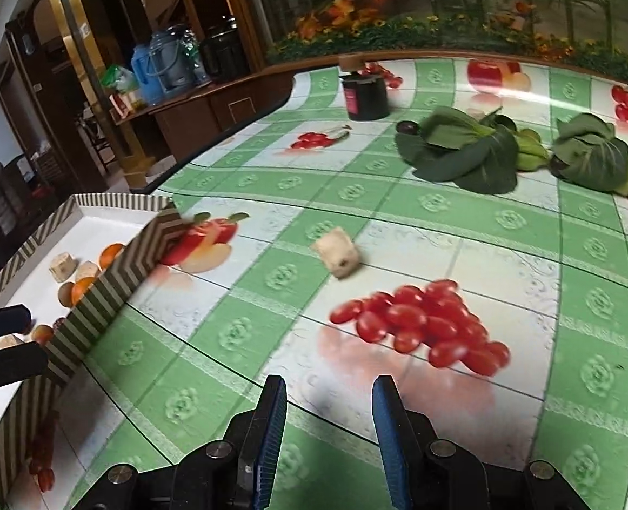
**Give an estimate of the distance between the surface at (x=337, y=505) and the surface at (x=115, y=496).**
9 centimetres

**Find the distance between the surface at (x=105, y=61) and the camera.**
145 centimetres

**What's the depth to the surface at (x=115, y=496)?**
5 centimetres

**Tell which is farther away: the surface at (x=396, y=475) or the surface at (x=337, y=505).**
the surface at (x=337, y=505)

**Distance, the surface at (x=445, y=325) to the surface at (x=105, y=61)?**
220 centimetres

